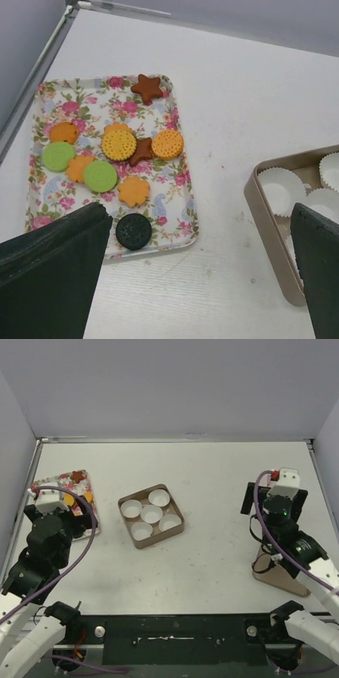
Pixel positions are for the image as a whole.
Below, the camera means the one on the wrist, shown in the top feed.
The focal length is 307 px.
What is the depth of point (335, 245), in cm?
9.4
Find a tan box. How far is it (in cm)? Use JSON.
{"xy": [266, 234], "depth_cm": 39.9}
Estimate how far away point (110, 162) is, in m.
0.441
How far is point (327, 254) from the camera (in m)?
0.100
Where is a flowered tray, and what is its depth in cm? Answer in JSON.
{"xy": [79, 106], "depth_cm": 48.1}
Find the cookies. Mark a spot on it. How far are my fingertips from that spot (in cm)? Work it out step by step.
Where the fingertips would meet: at (196, 208), depth ≈ 14.9 cm
Cookies: at (119, 144), depth ≈ 43.5 cm
Forward = object depth - fingertip depth = 43.5 - 14.9 = 28.6 cm
Right of the fingertips ≈ -12.0 cm
Down from the fingertips ≈ -5.8 cm
Distance = √(forward² + right² + down²) = √(28.6² + (-12.0)² + (-5.8)²) = 31.6 cm
